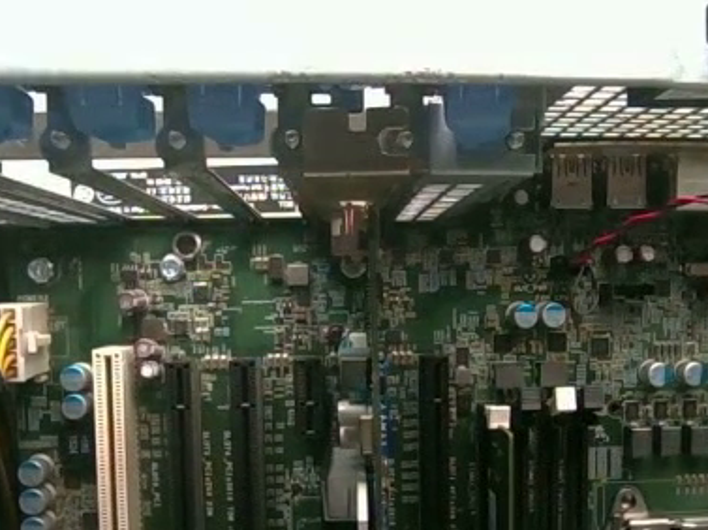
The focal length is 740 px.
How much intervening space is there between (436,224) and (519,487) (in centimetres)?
9.2

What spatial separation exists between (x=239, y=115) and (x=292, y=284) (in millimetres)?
121

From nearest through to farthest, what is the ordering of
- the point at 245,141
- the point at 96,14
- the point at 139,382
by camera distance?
the point at 96,14
the point at 245,141
the point at 139,382

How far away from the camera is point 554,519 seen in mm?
241

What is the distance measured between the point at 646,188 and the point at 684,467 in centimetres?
9.7

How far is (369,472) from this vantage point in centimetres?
18.0

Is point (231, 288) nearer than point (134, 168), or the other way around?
point (134, 168)

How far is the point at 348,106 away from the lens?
0.14m

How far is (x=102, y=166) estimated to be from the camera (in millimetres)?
141

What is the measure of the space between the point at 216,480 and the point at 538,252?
129 millimetres

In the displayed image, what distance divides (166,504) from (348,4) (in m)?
0.19

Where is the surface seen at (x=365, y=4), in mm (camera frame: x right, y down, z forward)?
(2, -32, 95)

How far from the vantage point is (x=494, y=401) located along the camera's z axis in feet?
0.80

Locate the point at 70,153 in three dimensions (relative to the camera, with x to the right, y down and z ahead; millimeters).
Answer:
(-50, -20, 137)

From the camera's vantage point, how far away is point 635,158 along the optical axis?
0.23 meters

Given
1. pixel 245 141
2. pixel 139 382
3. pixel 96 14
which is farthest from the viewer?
pixel 139 382

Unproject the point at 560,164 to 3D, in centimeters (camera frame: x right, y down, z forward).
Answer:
(6.5, -3.1, 23.1)

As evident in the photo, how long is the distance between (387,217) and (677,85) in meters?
0.13

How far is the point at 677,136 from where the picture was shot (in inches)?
8.24

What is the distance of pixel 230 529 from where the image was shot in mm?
241

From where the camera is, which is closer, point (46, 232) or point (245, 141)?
point (245, 141)

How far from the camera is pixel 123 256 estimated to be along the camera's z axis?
245 mm

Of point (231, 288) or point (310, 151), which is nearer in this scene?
point (310, 151)
